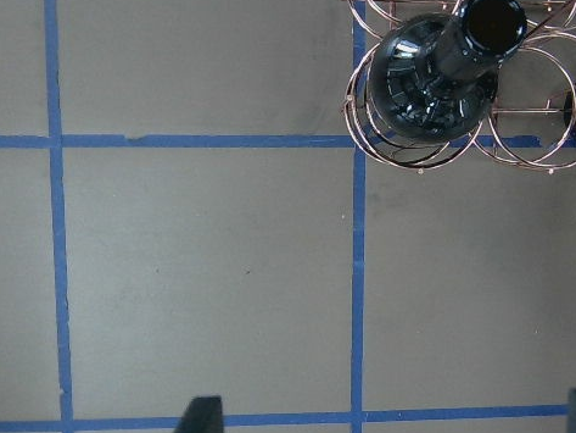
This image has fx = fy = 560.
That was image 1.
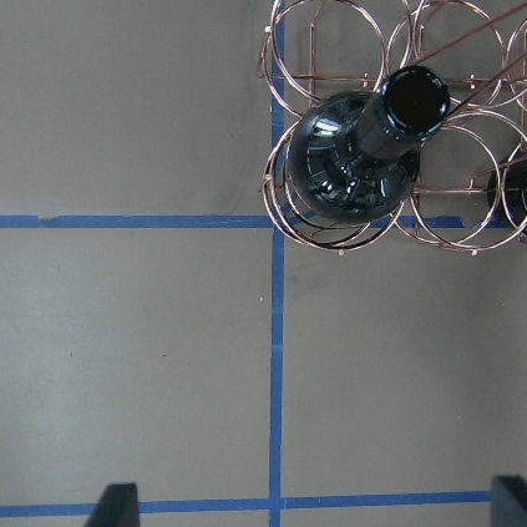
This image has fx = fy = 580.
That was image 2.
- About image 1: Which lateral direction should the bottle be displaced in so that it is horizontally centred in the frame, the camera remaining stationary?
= left
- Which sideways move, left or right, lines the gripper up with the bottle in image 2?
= right
